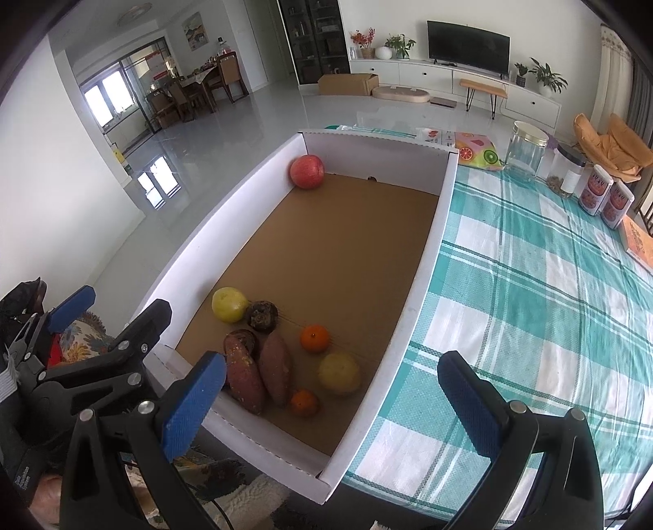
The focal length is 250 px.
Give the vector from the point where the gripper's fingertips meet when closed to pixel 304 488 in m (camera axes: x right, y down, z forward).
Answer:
(-0.021, 0.123, 0.013)

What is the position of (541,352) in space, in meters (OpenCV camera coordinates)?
(0.288, 0.099, 0.242)

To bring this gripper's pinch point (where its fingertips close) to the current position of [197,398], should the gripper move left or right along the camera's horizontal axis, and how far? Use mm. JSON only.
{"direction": "left", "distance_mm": 52}

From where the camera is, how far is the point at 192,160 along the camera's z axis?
2.036m

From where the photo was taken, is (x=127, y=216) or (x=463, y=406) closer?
(x=463, y=406)

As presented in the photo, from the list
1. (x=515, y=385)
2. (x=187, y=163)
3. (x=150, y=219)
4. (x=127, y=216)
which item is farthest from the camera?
(x=187, y=163)

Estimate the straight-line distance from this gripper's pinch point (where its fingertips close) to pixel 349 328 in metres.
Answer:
0.184

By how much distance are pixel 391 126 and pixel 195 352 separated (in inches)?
79.73

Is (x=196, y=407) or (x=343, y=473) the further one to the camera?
(x=343, y=473)

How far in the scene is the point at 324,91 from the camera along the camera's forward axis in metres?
2.292

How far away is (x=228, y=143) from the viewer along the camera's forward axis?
2058mm

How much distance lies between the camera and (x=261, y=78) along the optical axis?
3.096 m

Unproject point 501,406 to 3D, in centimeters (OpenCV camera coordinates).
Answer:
(5.9, 4.4, 6.4)

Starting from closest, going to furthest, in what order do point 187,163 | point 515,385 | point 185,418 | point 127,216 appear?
point 185,418, point 515,385, point 127,216, point 187,163

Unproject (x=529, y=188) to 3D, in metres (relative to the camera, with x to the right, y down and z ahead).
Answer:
(0.448, -0.206, 0.406)

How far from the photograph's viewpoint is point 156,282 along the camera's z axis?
0.913 ft

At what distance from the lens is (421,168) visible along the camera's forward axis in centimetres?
38.5

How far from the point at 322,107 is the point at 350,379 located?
265.9cm

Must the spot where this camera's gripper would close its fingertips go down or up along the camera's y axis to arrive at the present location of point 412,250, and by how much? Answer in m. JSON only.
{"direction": "up", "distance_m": 0.081}

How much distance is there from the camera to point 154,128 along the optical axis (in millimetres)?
3303

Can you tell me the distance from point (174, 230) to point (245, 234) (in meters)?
1.424

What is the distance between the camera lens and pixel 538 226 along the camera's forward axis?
13.83 inches

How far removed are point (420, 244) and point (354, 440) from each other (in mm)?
292

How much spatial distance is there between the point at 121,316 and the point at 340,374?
1.587 meters

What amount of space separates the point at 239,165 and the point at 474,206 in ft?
6.026

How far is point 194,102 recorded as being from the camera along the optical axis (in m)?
2.903

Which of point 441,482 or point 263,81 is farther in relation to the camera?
point 263,81
